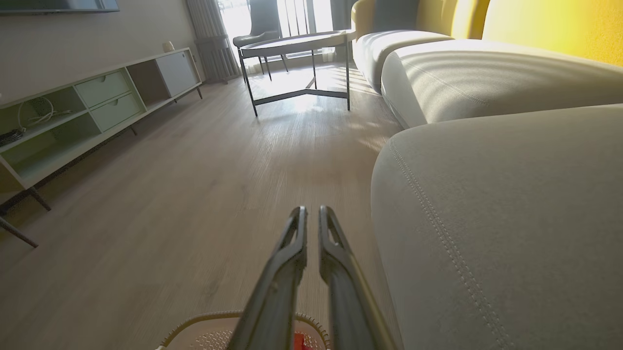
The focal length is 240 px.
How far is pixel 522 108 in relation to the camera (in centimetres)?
58.8

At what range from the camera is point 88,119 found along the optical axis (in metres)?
1.22

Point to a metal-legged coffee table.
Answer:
[297,46]

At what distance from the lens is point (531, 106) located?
1.912ft
